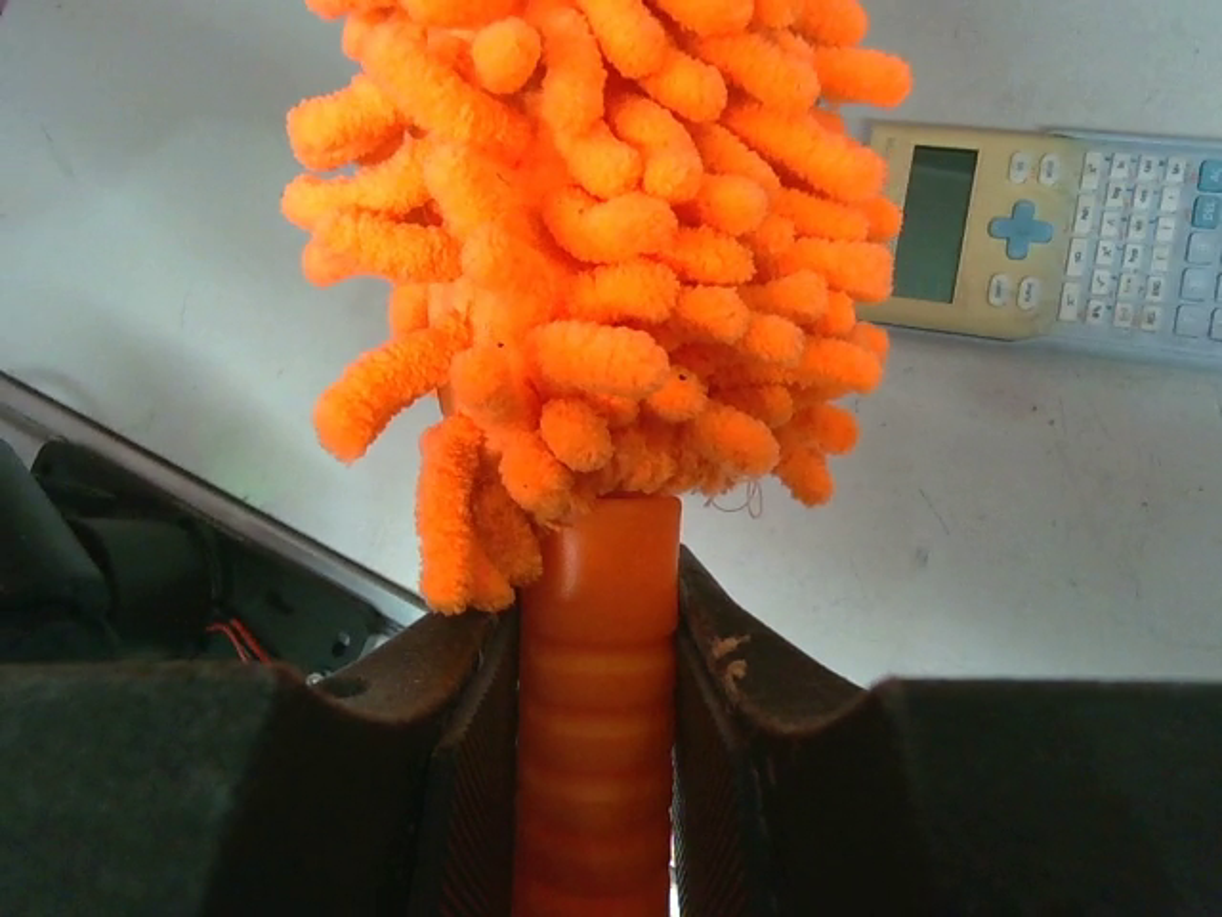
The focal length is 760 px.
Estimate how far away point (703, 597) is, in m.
0.113
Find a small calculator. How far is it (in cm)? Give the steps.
Pixel: (1079, 239)
Edge pixels: (1041, 336), (1053, 134)
Span in pixels = √((1053 − 1041)² + (336 − 134)²) = 202 px
Actual span ≈ 7.5 cm
Depth = focal length × actual span / span in pixels = 760 × 7.5 / 202 = 28.2 cm
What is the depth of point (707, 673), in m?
0.086
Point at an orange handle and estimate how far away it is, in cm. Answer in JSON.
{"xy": [600, 616], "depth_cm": 10.8}
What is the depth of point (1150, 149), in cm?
26.7
